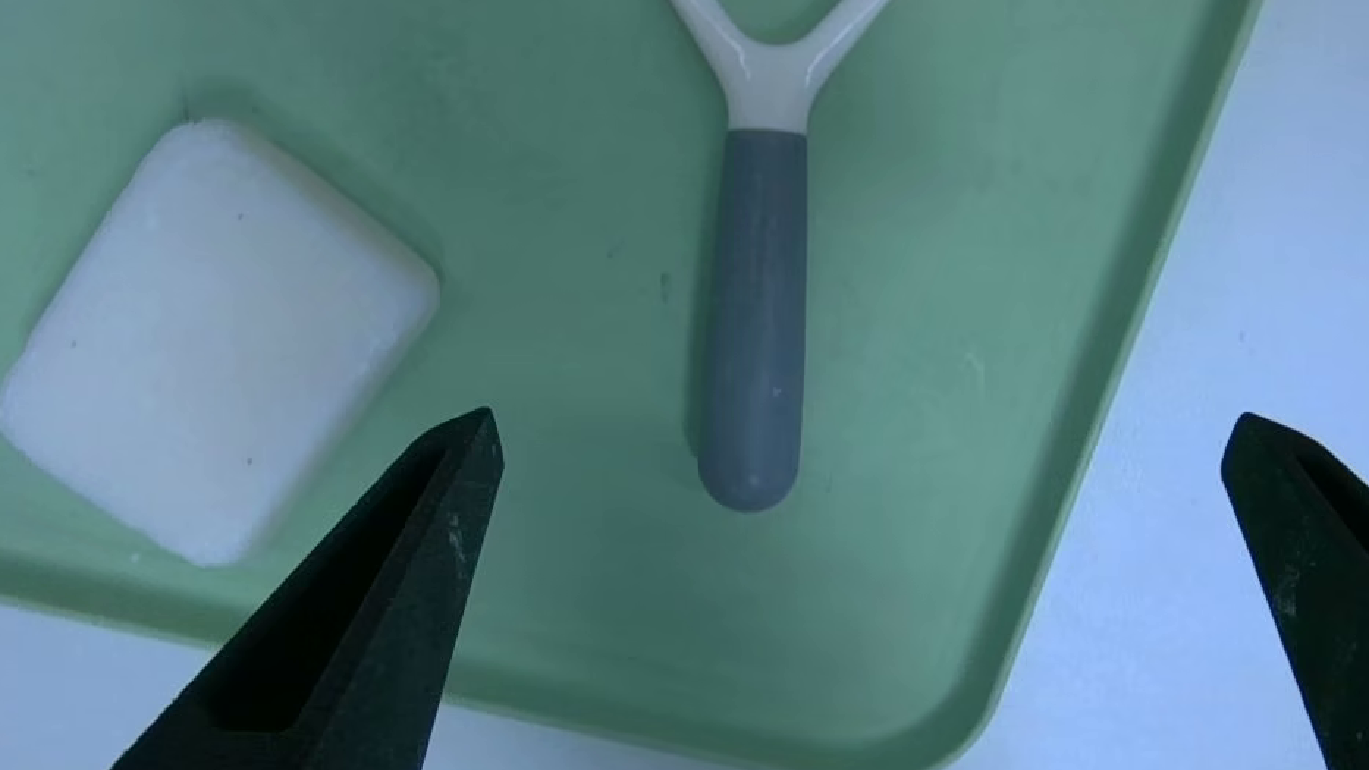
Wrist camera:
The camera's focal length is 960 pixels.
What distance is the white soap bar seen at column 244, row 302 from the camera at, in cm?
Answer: 19.4
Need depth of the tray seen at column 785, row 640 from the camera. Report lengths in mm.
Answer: 250
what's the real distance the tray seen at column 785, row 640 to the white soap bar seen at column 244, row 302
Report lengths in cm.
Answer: 14.7
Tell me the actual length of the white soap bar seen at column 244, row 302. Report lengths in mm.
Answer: 86
